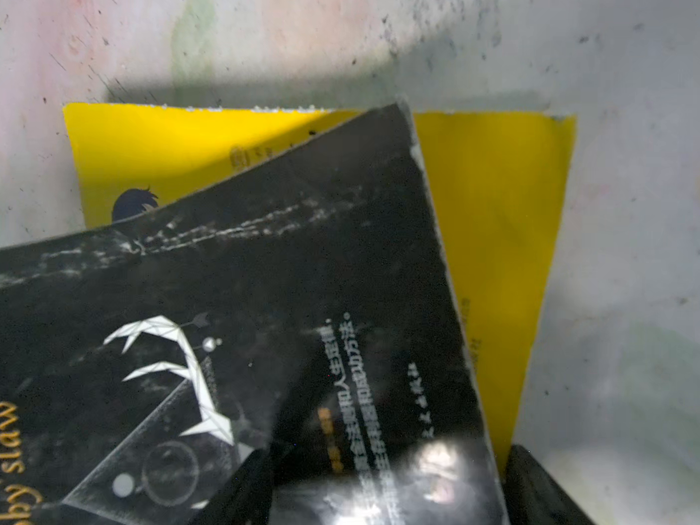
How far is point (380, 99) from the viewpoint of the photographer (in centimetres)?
11.0

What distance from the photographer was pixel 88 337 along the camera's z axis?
0.11 meters

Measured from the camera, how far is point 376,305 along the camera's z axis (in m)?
0.08

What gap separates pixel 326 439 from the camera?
3.27 inches

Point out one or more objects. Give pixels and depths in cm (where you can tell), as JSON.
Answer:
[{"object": "bright yellow book", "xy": [491, 209]}, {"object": "black book", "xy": [258, 296], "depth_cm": 9.0}]

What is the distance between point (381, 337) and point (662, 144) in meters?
0.08

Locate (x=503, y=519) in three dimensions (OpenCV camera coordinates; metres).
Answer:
(0.035, 0.054, 0.071)

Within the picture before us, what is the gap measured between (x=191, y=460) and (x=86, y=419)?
0.128ft

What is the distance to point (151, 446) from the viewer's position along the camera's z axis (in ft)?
0.33

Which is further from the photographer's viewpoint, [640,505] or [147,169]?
[147,169]

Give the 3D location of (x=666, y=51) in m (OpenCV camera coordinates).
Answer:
(0.073, -0.046, 0.072)

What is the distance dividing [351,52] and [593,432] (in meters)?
0.13

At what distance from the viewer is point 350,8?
0.364 feet

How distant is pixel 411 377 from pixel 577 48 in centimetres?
8.7

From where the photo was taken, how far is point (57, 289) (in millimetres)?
117

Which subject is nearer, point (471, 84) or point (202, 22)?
point (471, 84)

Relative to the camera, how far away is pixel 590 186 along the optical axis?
0.272 ft

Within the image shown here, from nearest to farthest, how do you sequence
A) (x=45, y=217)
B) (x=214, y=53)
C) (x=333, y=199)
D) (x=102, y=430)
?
(x=333, y=199) → (x=102, y=430) → (x=214, y=53) → (x=45, y=217)
